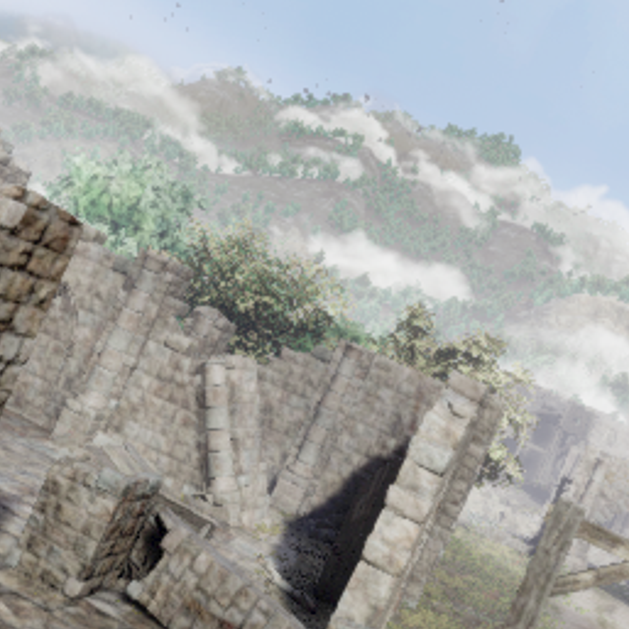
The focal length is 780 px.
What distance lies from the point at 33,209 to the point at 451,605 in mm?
17223

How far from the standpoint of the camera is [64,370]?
930 inches

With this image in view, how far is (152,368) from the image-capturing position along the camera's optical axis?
2298cm

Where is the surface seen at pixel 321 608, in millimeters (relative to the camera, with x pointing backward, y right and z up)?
(-17053, 183, -6550)

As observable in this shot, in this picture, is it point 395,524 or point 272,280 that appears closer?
point 395,524

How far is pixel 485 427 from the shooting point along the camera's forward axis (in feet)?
66.2

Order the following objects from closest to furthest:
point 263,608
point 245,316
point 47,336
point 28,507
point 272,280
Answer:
point 263,608 → point 28,507 → point 47,336 → point 245,316 → point 272,280

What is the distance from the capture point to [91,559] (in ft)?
40.6

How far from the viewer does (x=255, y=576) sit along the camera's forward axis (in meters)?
17.6

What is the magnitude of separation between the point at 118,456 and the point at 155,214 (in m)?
23.1

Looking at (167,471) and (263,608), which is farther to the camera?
(167,471)

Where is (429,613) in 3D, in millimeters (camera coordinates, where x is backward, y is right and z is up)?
(-19484, 2951, -7650)

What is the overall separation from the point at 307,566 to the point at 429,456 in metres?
7.80

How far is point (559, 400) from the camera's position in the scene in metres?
78.5

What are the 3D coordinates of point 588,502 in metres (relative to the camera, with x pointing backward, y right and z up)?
(-37.25, 13.40, -9.27)

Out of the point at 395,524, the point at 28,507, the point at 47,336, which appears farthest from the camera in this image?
the point at 47,336

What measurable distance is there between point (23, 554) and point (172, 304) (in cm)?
1125

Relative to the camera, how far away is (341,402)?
2633 centimetres

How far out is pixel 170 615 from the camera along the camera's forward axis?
41.0 feet

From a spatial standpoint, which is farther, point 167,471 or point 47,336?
point 47,336

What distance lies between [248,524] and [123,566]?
768 cm

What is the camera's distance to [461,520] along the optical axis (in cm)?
4941

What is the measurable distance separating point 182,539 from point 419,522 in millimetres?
4043
